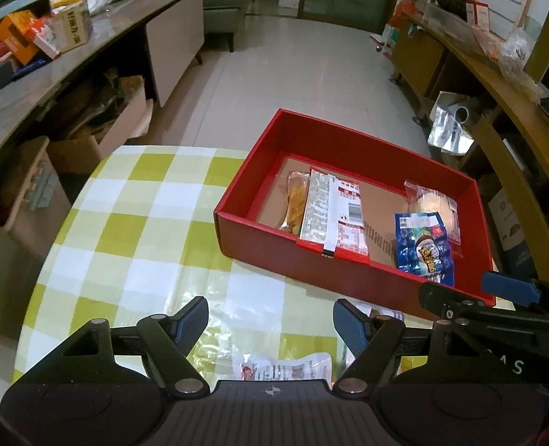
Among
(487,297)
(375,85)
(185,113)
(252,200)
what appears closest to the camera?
(487,297)

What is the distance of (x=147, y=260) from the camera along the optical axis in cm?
27.1

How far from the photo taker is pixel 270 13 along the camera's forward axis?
5.847 ft

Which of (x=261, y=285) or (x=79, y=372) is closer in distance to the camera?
(x=79, y=372)

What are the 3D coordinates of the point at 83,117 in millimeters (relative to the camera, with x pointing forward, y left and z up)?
(479, 424, 245)

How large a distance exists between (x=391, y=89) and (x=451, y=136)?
58.8cm

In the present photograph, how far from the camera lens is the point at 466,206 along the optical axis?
300 millimetres

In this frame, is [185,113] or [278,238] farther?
[185,113]

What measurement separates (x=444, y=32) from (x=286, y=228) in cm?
102.4

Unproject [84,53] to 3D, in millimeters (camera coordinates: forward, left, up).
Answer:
(322, 321, 296)

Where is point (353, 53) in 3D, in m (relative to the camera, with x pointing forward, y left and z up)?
(1.344, -0.453, 0.985)

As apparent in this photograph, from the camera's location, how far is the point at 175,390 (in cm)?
5.5

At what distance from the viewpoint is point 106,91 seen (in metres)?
0.51

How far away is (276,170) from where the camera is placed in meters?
0.36

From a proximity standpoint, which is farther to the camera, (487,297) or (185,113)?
(185,113)

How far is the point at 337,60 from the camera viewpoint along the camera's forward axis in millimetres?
1243

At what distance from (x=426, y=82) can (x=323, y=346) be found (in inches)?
40.19

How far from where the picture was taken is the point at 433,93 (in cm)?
82.8

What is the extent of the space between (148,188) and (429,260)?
0.34m

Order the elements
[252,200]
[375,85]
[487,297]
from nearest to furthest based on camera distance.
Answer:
1. [487,297]
2. [252,200]
3. [375,85]

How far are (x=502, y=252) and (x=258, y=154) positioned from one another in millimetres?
608

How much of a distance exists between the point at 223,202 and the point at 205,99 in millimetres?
826

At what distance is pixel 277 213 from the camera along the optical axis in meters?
0.32
